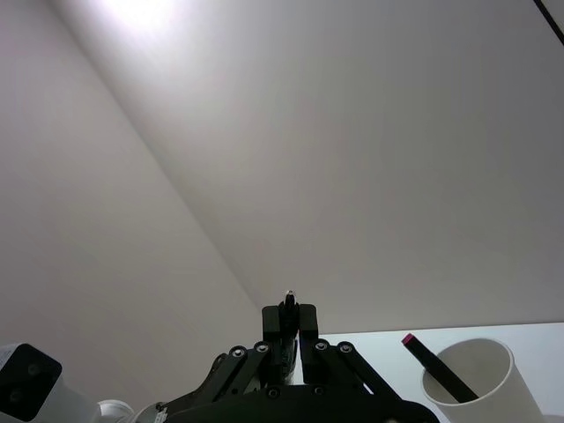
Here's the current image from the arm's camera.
how far away is the point at [404, 134] from the point at [256, 285]
[inches] Number only.
Answer: 26.9
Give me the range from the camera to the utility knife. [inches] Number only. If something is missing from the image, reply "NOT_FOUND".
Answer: NOT_FOUND
